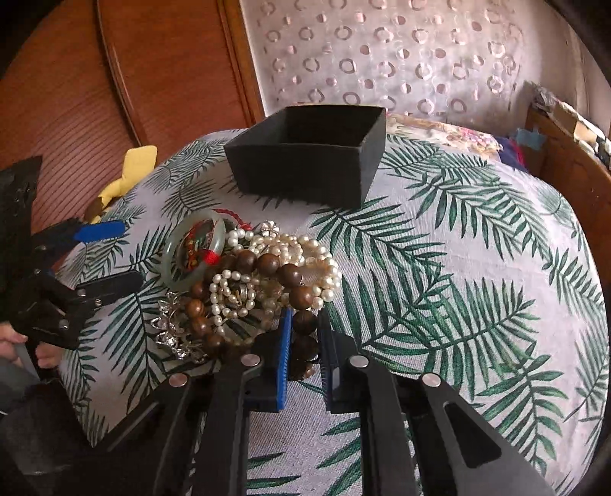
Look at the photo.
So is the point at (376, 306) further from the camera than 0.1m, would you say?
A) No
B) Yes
B

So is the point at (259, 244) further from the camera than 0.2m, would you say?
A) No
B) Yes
A

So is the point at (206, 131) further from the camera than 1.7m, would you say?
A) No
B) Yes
A

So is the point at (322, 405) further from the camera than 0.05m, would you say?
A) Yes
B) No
A

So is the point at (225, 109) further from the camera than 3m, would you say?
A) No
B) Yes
A

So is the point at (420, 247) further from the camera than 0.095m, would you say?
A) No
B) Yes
B

